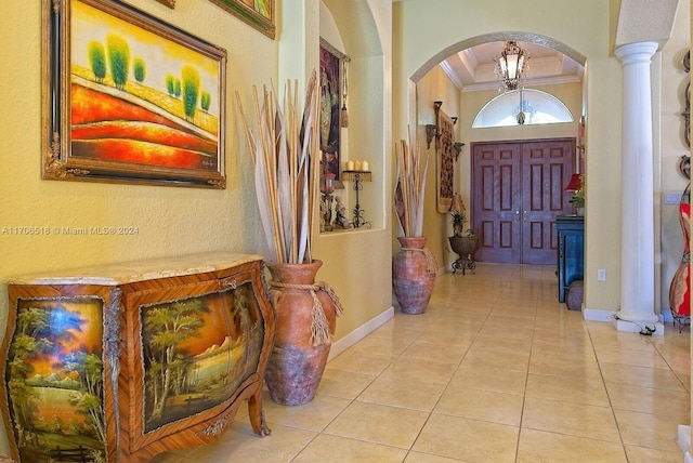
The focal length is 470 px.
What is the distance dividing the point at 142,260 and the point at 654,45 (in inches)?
172

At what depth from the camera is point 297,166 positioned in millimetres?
2529

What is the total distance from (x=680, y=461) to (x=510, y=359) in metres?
1.40

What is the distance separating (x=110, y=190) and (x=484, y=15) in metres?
4.35

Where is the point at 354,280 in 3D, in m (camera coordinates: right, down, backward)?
(0.06, 0.39, -3.79)

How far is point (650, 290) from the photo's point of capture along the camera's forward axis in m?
4.09

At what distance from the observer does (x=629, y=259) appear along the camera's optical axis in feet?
13.6

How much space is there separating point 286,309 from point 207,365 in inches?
30.2

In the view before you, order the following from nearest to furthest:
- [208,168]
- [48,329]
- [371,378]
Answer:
[48,329] < [208,168] < [371,378]

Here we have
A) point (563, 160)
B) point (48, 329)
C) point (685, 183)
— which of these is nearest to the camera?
point (48, 329)

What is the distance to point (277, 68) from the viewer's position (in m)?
2.97

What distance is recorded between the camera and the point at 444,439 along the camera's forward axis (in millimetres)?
2141

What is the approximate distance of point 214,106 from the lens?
2398 mm

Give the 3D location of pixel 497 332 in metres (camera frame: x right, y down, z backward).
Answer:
(1.29, 0.87, -4.06)

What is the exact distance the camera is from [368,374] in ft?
9.91

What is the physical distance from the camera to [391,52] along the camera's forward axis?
4.84m

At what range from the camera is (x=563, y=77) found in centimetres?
841

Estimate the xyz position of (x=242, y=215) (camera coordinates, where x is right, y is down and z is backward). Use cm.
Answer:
(-58, -9, -265)

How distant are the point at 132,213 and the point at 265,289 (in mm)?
643

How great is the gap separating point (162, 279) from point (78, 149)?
623 millimetres

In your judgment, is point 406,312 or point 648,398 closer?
point 648,398

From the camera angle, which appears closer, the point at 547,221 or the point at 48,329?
the point at 48,329
